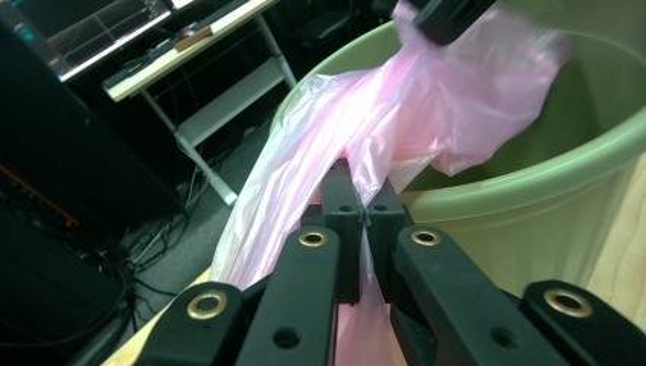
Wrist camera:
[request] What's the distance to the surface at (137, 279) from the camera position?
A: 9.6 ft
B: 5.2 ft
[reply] B
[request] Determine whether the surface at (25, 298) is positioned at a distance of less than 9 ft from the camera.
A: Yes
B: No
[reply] A
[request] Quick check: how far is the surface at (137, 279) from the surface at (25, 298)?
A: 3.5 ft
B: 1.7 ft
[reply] B
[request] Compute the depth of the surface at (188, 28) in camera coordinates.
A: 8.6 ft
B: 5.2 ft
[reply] B
